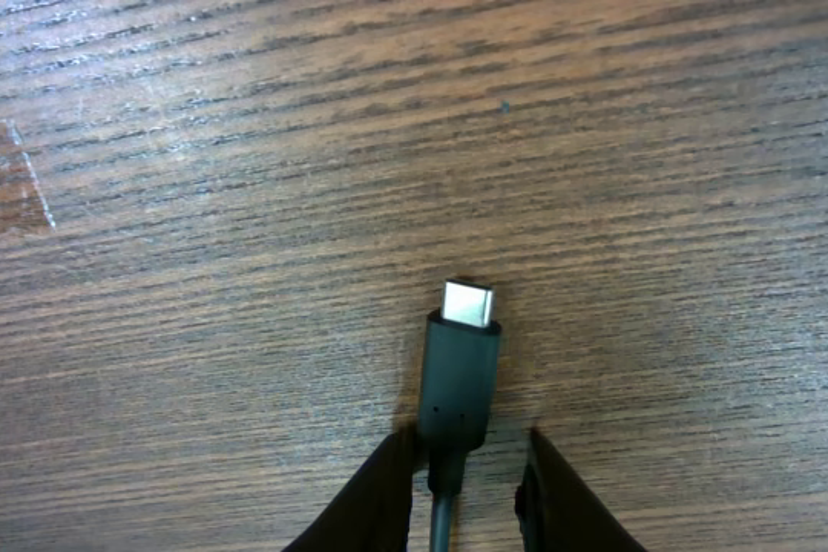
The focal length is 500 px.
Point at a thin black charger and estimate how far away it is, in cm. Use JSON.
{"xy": [463, 331], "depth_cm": 8.0}
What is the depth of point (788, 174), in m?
0.07
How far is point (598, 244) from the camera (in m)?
0.08
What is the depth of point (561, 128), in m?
0.07
